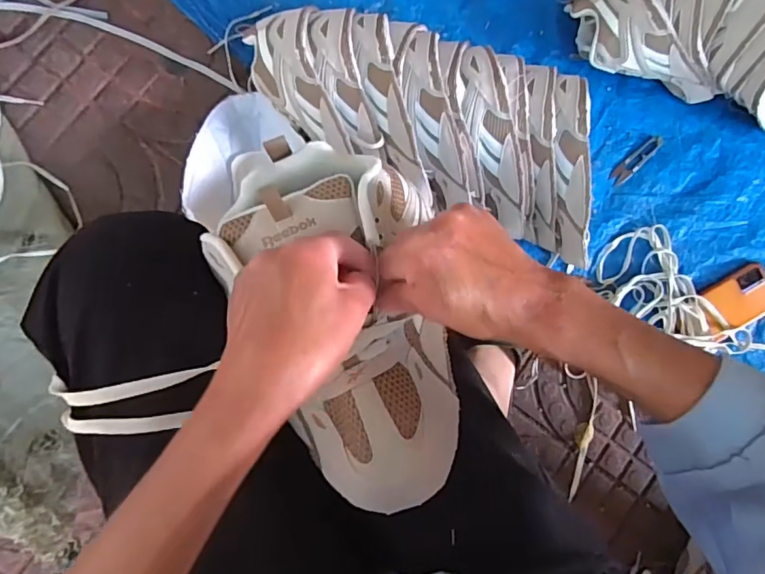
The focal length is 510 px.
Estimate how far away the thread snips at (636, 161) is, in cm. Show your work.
Opposite edges: (613, 182), (660, 136)
Physical size ≈ 9.8 cm
Size in pixels = sqrt((660 - 613)^2 + (182 - 136)^2) = 66 px
Distance from the camera = focal length * physical size / size in pixels = 510 * 9.8 / 66 = 75.7 cm
